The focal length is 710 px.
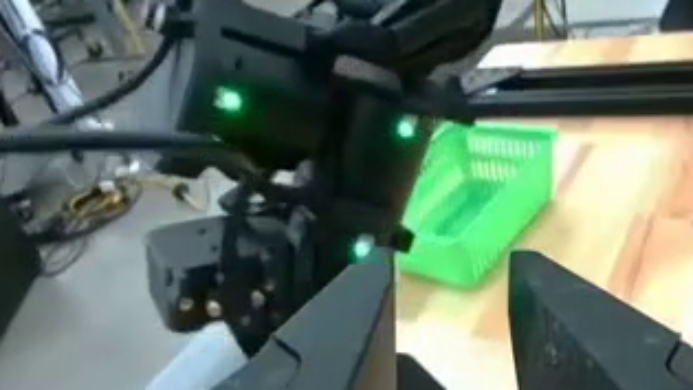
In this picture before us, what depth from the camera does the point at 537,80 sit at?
2.408ft

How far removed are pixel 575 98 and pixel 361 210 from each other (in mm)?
432

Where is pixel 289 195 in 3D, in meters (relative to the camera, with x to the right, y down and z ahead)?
(-0.023, 0.000, 0.298)

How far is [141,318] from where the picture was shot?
2.242 meters

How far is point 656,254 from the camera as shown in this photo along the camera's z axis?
489 millimetres

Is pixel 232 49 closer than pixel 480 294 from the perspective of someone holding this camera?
Yes

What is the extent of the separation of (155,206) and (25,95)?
191.0 centimetres

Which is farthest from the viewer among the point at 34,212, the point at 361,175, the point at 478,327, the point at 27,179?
the point at 27,179

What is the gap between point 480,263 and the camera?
518 mm

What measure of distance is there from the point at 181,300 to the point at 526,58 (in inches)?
25.01

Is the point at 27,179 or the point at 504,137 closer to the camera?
the point at 504,137

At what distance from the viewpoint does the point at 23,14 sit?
3280 mm

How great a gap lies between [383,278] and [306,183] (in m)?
0.210

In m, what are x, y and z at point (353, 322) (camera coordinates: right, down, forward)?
(0.001, 0.014, 0.080)

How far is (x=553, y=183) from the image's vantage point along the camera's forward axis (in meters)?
0.602

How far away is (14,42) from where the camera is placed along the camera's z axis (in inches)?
130.37

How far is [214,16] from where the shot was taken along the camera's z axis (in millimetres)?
275

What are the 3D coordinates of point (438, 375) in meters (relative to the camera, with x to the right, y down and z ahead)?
(0.061, 0.117, 0.468)

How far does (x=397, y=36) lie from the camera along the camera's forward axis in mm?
288

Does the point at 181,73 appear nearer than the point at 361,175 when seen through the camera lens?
Yes

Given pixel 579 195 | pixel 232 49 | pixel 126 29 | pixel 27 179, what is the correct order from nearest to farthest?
pixel 232 49 → pixel 579 195 → pixel 27 179 → pixel 126 29

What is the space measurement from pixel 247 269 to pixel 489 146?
0.367m

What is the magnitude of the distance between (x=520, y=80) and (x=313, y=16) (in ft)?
1.547
